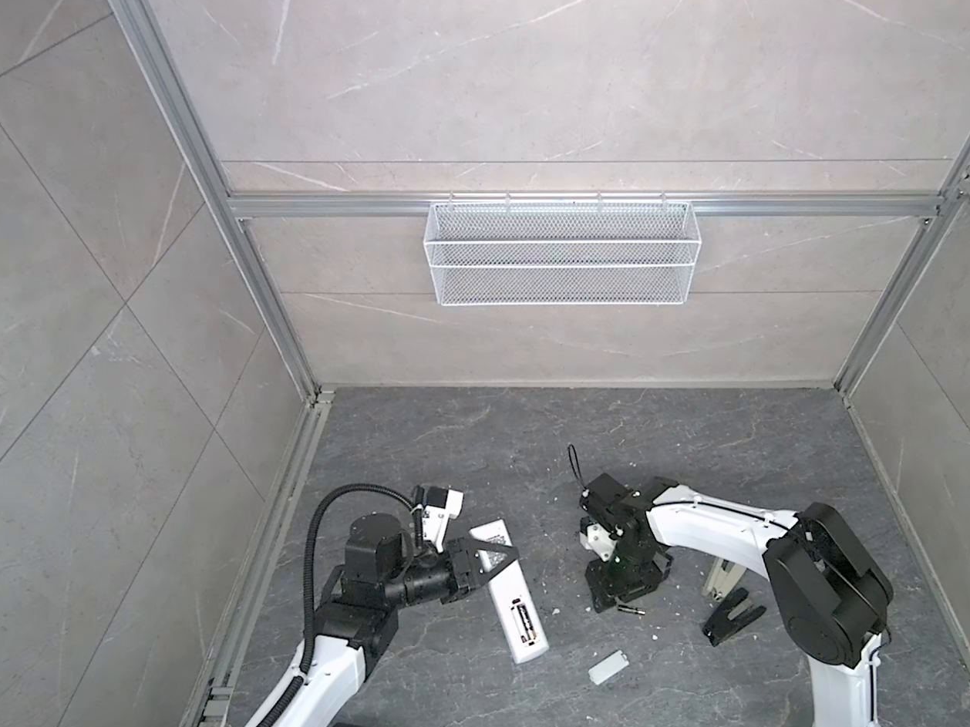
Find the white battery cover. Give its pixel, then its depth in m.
(605, 668), 0.849 m
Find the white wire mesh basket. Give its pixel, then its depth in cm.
(467, 263), 95.2 cm
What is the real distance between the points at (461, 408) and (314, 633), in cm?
66.6
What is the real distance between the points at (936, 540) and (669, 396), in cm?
55.1
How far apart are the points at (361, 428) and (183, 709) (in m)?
0.555
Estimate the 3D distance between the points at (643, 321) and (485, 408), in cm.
37.3
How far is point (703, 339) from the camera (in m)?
1.170
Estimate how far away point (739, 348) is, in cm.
119.0
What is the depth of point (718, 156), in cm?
88.7
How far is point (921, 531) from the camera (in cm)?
105.1
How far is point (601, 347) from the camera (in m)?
1.188
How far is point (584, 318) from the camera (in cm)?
113.6
